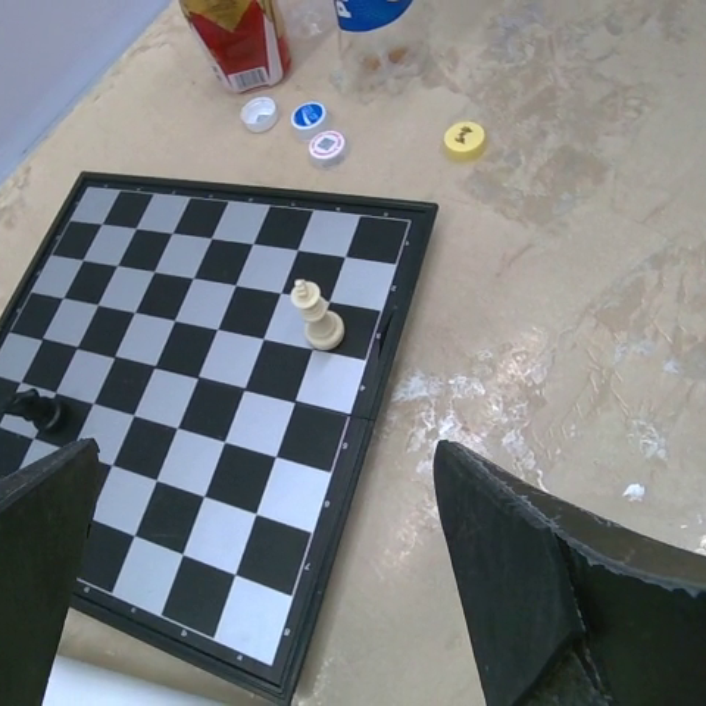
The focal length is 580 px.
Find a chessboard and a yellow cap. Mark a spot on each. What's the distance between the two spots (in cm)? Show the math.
Chessboard: pixel (147, 339), depth ≈ 40.8 cm
Yellow cap: pixel (465, 138), depth ≈ 41.7 cm
Offset across the image ≈ 27.2 cm
Depth offset = 41.7 − 40.8 = 0.9 cm
Distance = √(offset across the image² + depth offset²) = √(27.2² + 0.9²) = 27.2 cm
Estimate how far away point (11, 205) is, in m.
0.548
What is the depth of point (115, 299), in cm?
43.2
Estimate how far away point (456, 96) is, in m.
0.448
